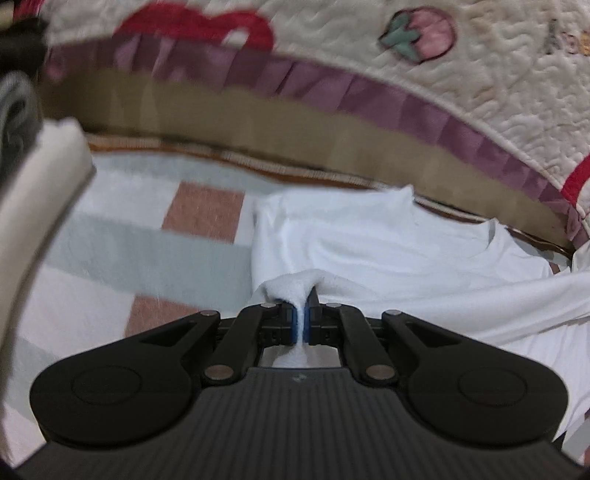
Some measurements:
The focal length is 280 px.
Tell me how far into the scene the checked mat located at <155, 243> sits, measured from the camera. Answer in centimeters. Digits only.
Answer: 21.5
Find the distance between the white shirt located at <387, 251> and the camera. Answer in centimeters. Digits only.
Answer: 26.0
How distant is the checked mat located at <155, 243> from the white shirt located at <387, 251>? Answer in centimeters. Digits only.
Answer: 21.4
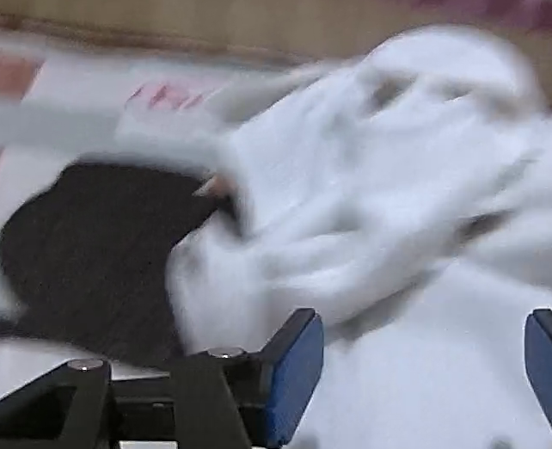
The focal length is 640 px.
Tell me how far into the scene the surface at <23, 143> sits, measured from the camera. Answer in centimeters. Digits only.
Answer: 39.5
Find the distance between the surface at <5, 62> and the camera. Answer in centimeters. Digits only.
Answer: 47.1
How distant is the surface at <101, 258> from the dark garment located at <93, 236>? Answer in centimeters. Digits only.
Answer: 1.8
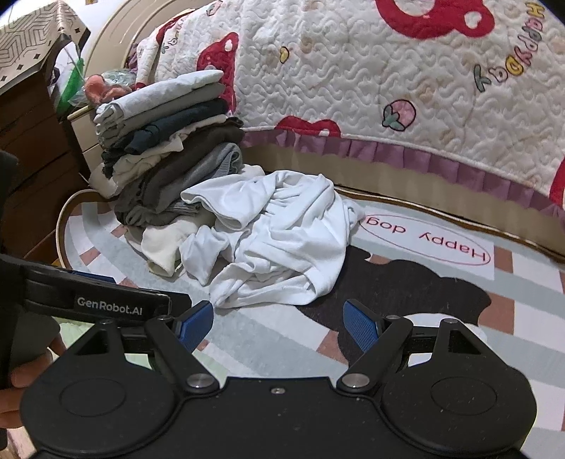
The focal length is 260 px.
Tell me how far into the scene the rug located at <421, 297> sits, measured from the camera. Answer in centimeters. Digits only.
Answer: 35.3
Find the distance between the bedspread located at <388, 71> and the camera. Answer in centimeters. Digits only.
Answer: 38.3
How distant is the surface at <266, 153> from the surface at <268, 350>? Answer in centimeters. Digits only.
Answer: 54.2
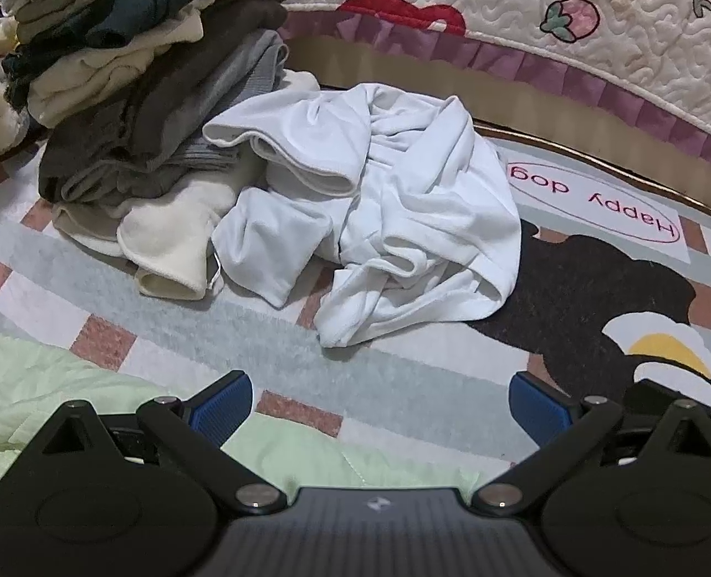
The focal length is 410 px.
Tell me how far into the scene the quilted bedspread located at <566, 4> sits, measured from the camera. Answer in centimeters. Digits only.
Answer: 37.6
Find the distance between the striped rug located at <428, 364> and the camera. Answer in centimeters. Digits only.
Answer: 34.2
How distant is the surface at <574, 357> from the quilted bedspread located at <566, 4>? Answer in centimeters. Digits only.
Answer: 42.5
